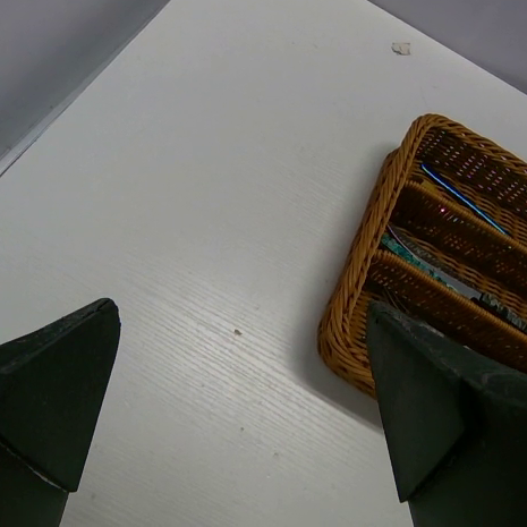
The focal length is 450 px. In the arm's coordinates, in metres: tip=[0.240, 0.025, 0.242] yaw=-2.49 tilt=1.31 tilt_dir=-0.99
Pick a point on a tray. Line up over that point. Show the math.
Tray: at (356, 289)
Where the gripper would land: (175, 393)
Gap right in the image ≈ 0.135 m
Gap up in the image ≈ 0.080 m
Image right, in the arm's axes = (cos(yaw), sin(yaw)) = (cos(-2.49), sin(-2.49)) = (-0.795, -0.606)
Image up, in the arm's axes = (-sin(yaw), cos(yaw)) = (0.606, -0.795)
Move = gap right × image right + gap up × image up = 0.135 × (-0.795, -0.606) + 0.080 × (0.606, -0.795) = (-0.059, -0.145) m
New position = tip + move = (0.240, 0.025) + (-0.059, -0.145) = (0.181, -0.120) m
Distance to move = √((-0.059)² + (-0.145)²) = 0.157 m
Lined up before moving (within 0.02 m)? 0.157 ≥ 0.02, so no
